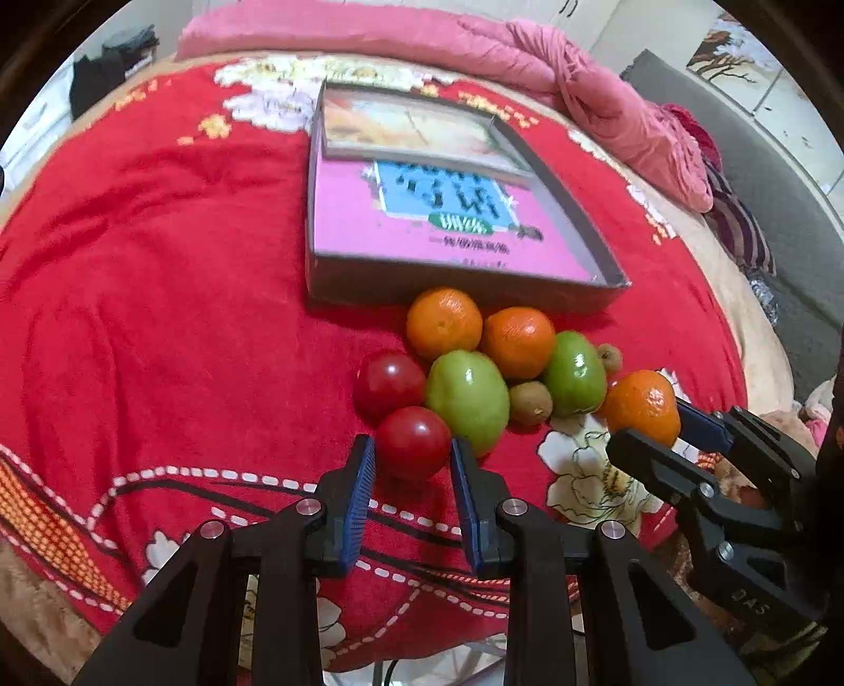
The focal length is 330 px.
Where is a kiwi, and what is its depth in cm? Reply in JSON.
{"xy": [531, 403], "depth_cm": 16.2}
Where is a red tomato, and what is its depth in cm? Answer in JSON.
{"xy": [411, 441], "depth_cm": 11.6}
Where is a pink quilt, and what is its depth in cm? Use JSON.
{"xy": [660, 158], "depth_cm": 49.9}
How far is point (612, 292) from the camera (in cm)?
20.2
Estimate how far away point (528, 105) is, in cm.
51.7
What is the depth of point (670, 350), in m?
0.242
